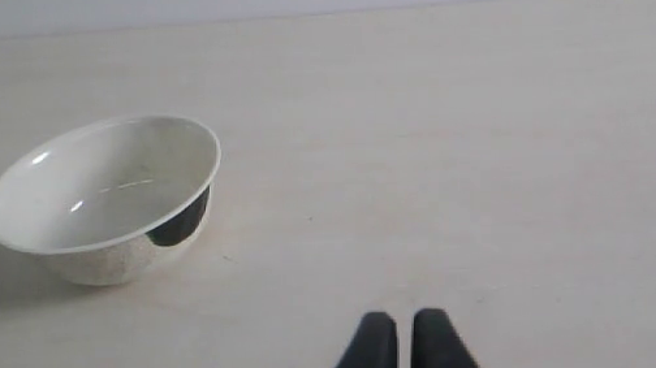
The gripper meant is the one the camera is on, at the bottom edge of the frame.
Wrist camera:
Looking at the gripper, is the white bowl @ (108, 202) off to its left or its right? Left
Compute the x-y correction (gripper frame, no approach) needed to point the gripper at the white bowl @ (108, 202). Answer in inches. Left: 7.3 in and down: 3.2 in
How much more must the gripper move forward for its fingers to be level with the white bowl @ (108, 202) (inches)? 11.1 in
